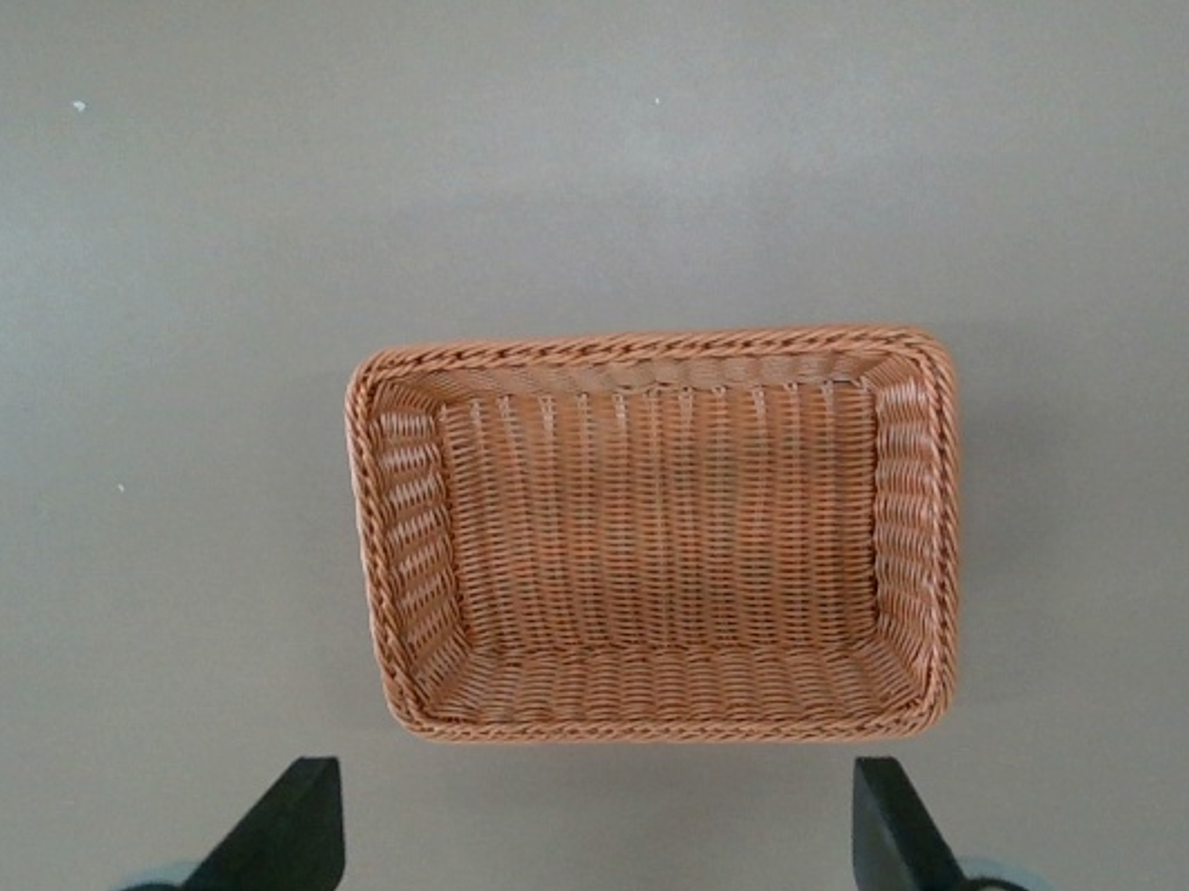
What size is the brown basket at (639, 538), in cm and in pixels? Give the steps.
Physical size ≈ 34.0 cm
Edge pixels: (363, 548), (954, 529)
Size in pixels = √((954 - 363)² + (548 - 529)²) = 591 px
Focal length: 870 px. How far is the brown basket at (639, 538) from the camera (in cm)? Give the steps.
Distance = focal length × physical size / size in pixels = 870 × 34.0 / 591 = 50.1 cm
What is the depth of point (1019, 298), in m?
0.512
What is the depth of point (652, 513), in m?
0.551
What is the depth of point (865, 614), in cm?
55.3
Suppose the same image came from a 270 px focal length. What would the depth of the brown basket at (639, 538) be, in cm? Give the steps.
Distance = focal length × physical size / size in pixels = 270 × 34.0 / 591 = 15.5 cm
